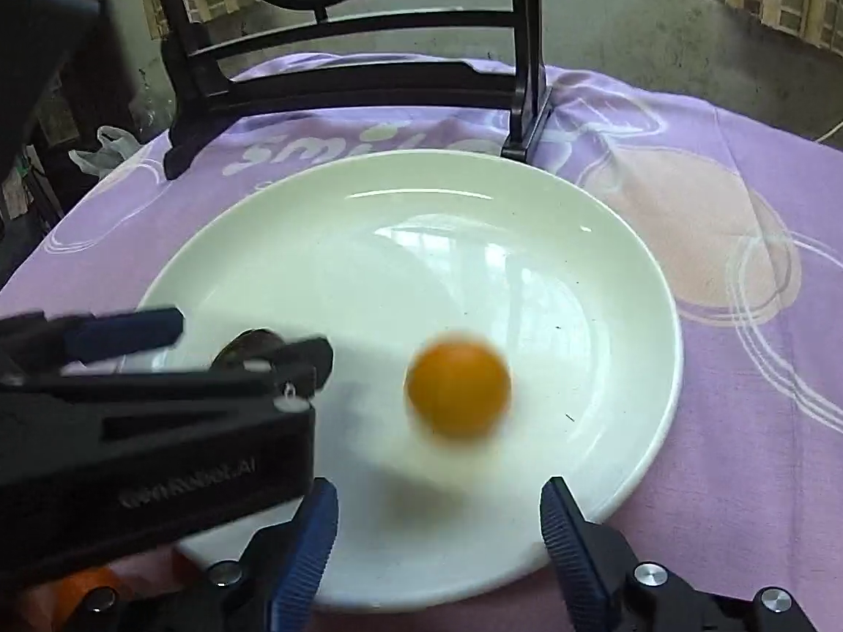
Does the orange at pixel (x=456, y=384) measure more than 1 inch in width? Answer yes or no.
yes
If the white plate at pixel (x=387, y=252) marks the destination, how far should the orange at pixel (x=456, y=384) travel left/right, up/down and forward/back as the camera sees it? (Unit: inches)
left 1.4 inches, up 2.8 inches, forward 3.4 inches
